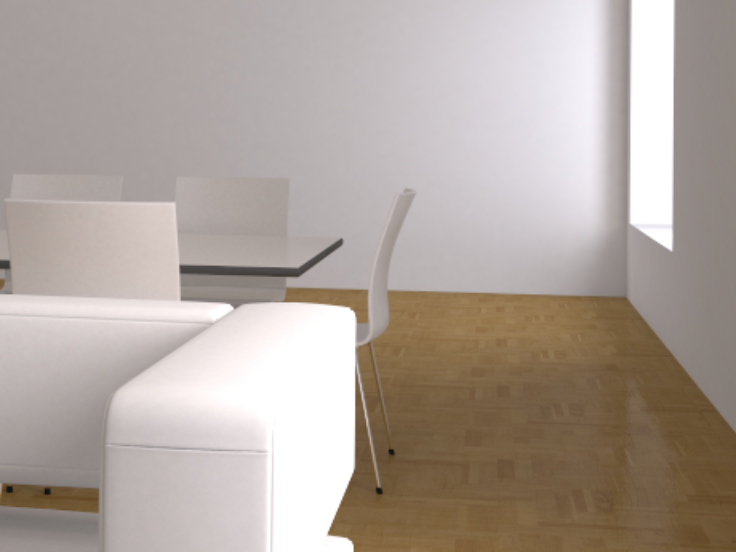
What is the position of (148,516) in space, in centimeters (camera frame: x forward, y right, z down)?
(144, -22, 24)

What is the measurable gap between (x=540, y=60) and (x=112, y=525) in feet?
28.8

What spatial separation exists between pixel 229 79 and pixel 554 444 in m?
5.51

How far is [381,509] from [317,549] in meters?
2.59

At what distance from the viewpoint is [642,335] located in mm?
8164

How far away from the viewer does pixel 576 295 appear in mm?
10068

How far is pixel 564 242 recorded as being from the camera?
10039 millimetres

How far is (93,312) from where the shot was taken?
6.90 feet

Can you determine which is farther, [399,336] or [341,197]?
[341,197]

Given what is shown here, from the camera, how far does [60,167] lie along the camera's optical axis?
406 inches

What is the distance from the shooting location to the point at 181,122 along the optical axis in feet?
33.4

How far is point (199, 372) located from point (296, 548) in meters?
0.22

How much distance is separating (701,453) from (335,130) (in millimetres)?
5362

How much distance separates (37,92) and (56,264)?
679 centimetres

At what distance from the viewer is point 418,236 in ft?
33.2

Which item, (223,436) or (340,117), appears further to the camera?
(340,117)

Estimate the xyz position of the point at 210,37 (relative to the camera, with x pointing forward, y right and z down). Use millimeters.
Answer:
(10112, -1137, -1719)

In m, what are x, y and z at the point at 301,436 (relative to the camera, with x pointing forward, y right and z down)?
(1.59, -0.07, 0.17)

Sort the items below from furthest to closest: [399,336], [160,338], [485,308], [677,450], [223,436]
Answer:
[485,308] > [399,336] > [677,450] > [160,338] > [223,436]

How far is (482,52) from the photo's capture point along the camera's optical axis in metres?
9.95

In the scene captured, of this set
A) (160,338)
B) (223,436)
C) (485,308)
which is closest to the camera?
(223,436)

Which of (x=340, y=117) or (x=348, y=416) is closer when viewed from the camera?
(x=348, y=416)

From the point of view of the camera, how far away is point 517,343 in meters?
7.75
